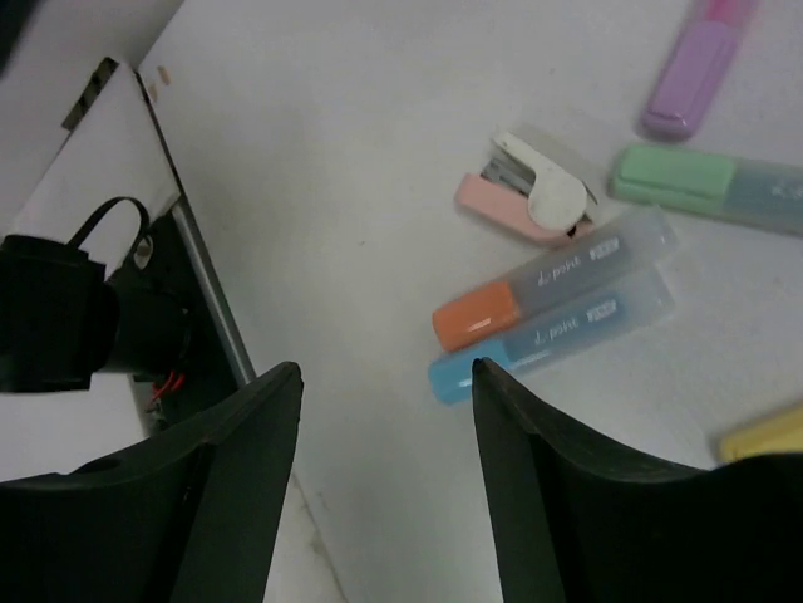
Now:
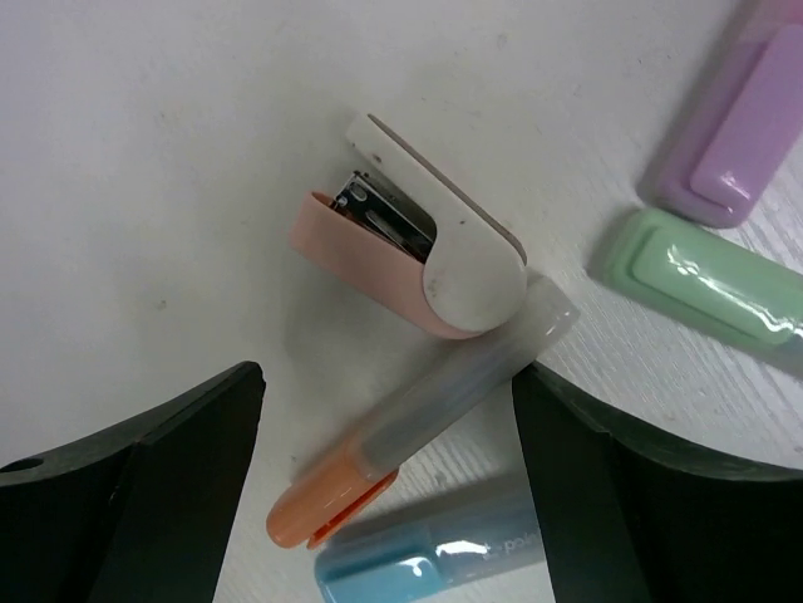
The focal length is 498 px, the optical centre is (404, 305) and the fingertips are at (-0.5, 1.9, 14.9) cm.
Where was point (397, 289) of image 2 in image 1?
[512, 213]
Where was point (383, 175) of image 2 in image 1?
[507, 153]
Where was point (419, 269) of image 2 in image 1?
[526, 201]
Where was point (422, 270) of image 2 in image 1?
[527, 201]
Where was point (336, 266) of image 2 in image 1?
[480, 206]
